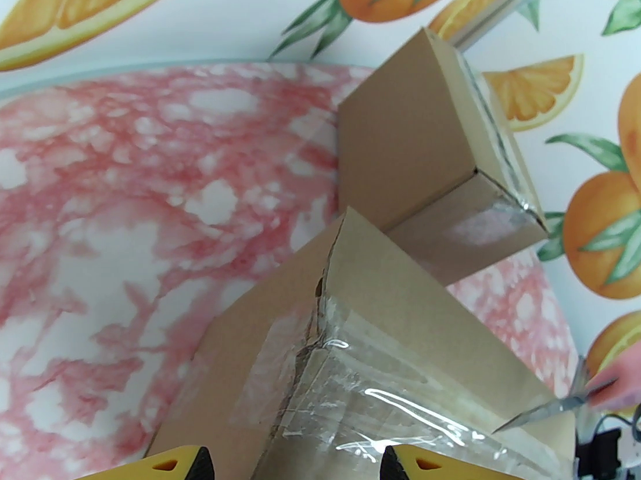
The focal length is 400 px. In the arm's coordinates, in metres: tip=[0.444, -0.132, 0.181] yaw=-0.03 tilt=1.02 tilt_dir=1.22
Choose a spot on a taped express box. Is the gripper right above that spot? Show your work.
Taped express box: at (399, 330)
Spot straight below the gripper: (153, 445)
Offset right in the image ≈ 0.064 m
Offset up in the image ≈ 0.045 m
Image right, in the arm's axes = (cos(yaw), sin(yaw)) = (cos(-0.03), sin(-0.03)) = (1.000, -0.030)
Image up, in the arm's axes = (-sin(yaw), cos(yaw)) = (0.030, 1.000)
Move = offset right · image right + offset up · image up = 0.064 · (1.000, -0.030) + 0.045 · (0.030, 1.000) = (0.065, 0.043) m
Target = tip + move = (0.444, -0.132) + (0.065, 0.043) = (0.509, -0.089) m
Length of the move = √(0.065² + 0.043²) = 0.078 m
Lined up (within 0.02 m)? 0.078 ≥ 0.02, so no
